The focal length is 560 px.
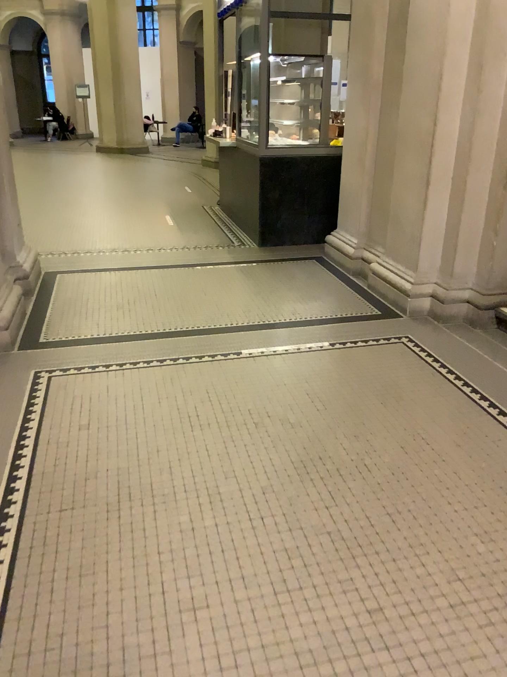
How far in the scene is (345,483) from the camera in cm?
235

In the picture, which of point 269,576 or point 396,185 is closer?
point 269,576

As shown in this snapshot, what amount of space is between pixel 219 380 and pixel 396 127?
267cm

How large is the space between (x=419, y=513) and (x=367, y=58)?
4130 millimetres

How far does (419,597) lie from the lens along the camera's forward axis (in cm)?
182

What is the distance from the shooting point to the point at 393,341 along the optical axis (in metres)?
3.76

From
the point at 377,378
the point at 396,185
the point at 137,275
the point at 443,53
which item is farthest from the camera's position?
the point at 137,275

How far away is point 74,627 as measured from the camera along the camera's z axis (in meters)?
1.69

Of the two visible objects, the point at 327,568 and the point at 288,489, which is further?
the point at 288,489

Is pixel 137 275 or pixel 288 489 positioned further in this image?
pixel 137 275

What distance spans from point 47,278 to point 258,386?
8.45ft

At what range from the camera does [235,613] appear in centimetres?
174

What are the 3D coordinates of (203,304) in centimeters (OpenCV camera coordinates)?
(-38, -21, 434)

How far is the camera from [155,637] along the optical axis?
64.9 inches

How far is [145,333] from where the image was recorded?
3.81m

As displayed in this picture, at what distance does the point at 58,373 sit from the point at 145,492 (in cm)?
129

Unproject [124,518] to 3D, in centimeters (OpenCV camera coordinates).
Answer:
(-49, 71, 214)

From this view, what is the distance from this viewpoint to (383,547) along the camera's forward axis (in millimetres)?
2018

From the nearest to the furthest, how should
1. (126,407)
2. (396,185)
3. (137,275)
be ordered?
(126,407)
(396,185)
(137,275)

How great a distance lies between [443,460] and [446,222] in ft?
6.70

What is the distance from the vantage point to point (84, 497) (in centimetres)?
225

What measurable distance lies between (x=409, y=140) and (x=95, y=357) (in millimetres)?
2829

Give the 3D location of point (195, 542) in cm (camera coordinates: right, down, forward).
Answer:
(-21, 76, 202)
